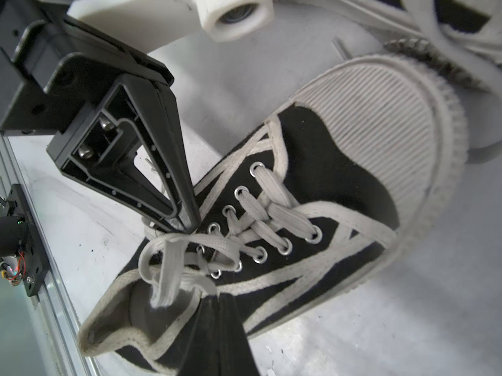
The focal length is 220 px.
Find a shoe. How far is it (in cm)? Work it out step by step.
Pixel: (332, 189)
Endpoints: (131, 362), (449, 86)
Span in pixels = √((449 − 131)² + (362 − 86)²) = 421 px
Real span ≈ 22.4 cm
Distance = focal length × real span ÷ span in pixels = 220 × 22.4 ÷ 421 = 11.7 cm
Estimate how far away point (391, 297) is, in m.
0.12
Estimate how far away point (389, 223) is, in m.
0.10
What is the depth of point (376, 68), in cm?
10.4
